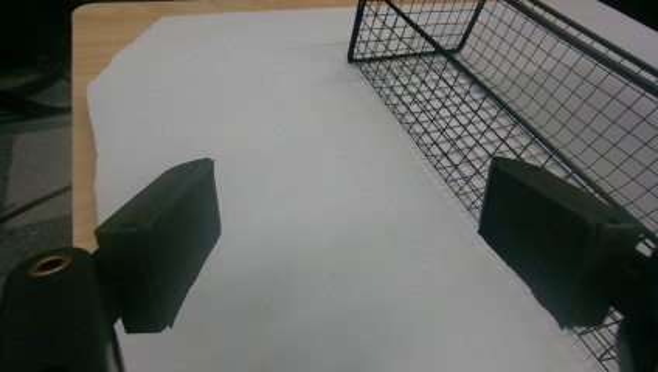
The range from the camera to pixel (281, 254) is 19.4 cm.
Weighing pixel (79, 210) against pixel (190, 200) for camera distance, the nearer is pixel (190, 200).
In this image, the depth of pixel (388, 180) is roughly 24.4 cm.
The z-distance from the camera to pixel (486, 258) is 21.4 cm.
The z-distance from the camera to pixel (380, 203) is 22.9 cm.
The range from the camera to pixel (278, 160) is 24.0 cm.
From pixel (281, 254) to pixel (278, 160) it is 7.4 cm.
